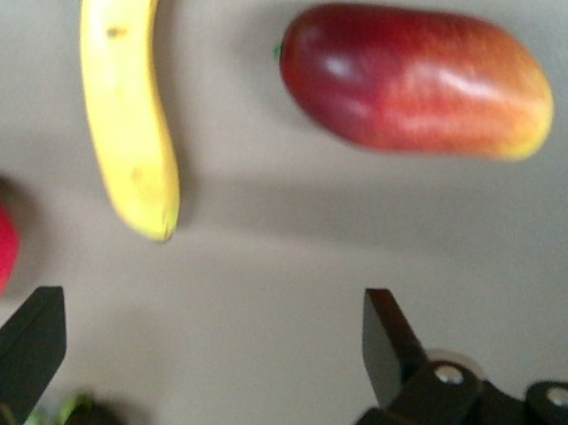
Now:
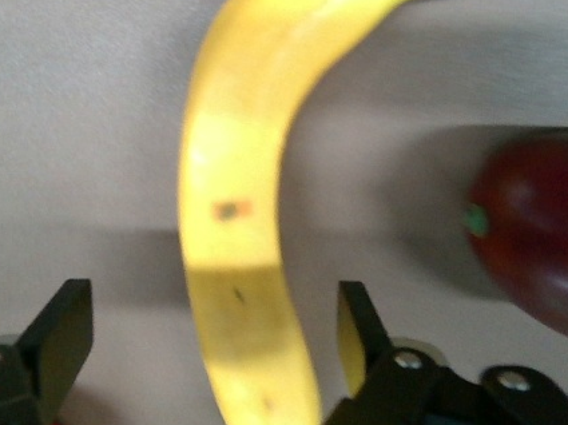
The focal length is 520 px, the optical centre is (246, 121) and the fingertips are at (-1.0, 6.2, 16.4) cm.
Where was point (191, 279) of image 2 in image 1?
[88, 82]
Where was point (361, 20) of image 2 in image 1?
out of view
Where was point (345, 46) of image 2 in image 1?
out of view
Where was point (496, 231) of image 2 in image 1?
[290, 60]
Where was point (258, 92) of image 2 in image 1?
out of view
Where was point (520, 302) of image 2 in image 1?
[310, 115]
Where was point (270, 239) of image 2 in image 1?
[144, 57]
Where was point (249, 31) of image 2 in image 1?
out of view
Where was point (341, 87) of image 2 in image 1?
out of view
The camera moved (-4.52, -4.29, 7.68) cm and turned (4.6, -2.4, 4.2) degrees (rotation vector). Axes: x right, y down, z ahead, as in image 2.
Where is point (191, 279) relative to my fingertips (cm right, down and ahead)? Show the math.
Match in image 1: (88, 82)
Lens distortion: small
Corrected for the turn = (88, 82) rotated by (-4.6, 2.4, -4.2) degrees = (111, 135)
Disparity in y = 135 - 279 = -144 px
Pixels from centre = 135 - 121 = 14 px
Depth = (focal length * move down - pixels from centre * move ahead) / disparity = (520 * (-4.29) - 14 * 7.68) / (-144) = (-2230.8 - 107.52) / (-144) = -2338.32 / (-144) = 16.2 cm
Right of the camera = (x - centre x) * depth / focal length = (191 - 246) * 16.2 / 520 = -1.7 cm
Down from the camera = (y - centre y) * depth / focal length = (279 - 121) * 16.2 / 520 = 4.9 cm
From the fingertips = (right, down, depth) - fingertips = (-1.7, 4.9, 16.2) - (-1.0, 6.2, 16.4) = (-0.7, -1.3, -0.2) cm
Would closing now pinch that exact spot? maybe
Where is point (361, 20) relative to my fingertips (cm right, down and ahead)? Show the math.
Match in image 1: out of view, so can't triangulate
Estimated depth ≈ 15.6 cm
Right of the camera = (x - centre x) * depth / focal length = (361 - 246) * 15.6 / 520 = 3.5 cm
Down from the camera = (y - centre y) * depth / focal length = (20 - 121) * 15.6 / 520 = -3.0 cm
From the fingertips = (right, down, depth) - fingertips = (3.5, -3.0, 15.6) - (-1.0, 6.2, 16.4) = (4.5, -9.2, -0.8) cm
Would closing now pinch that exact spot? no
